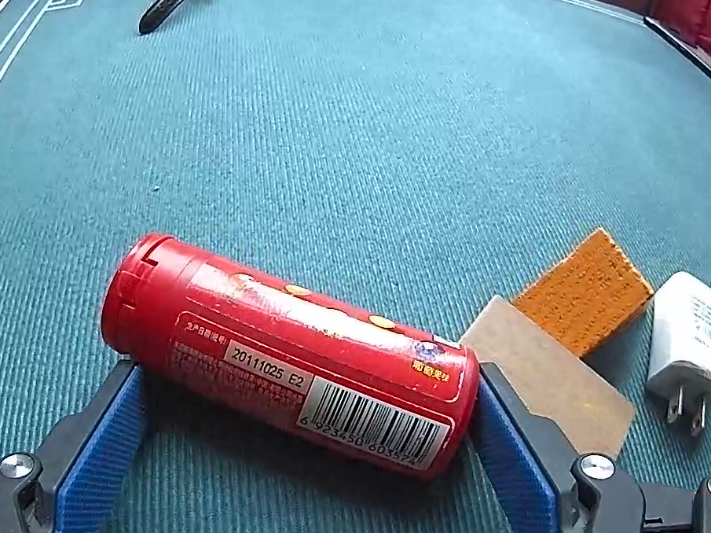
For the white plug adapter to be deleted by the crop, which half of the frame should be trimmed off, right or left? Right.
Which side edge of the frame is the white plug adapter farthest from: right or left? Left.
